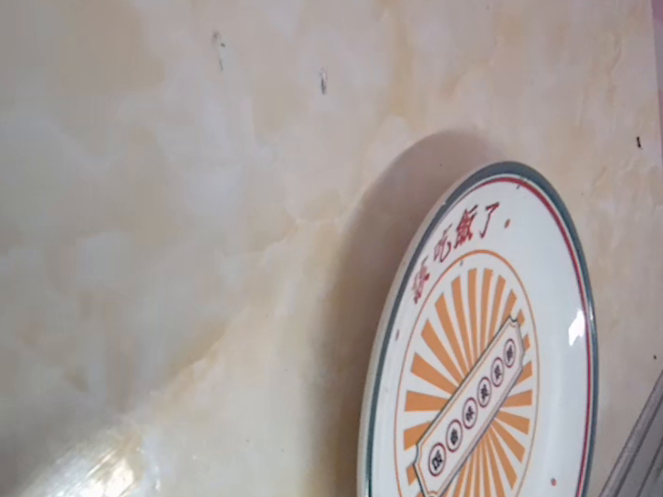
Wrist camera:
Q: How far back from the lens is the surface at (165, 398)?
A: 140 mm from the camera.
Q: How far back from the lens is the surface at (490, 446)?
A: 252 mm from the camera.
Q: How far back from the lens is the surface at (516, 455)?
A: 270 mm from the camera.
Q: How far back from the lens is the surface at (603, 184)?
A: 362 mm from the camera.
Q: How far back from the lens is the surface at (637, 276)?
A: 410 mm from the camera.
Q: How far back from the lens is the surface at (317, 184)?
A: 184 mm from the camera.
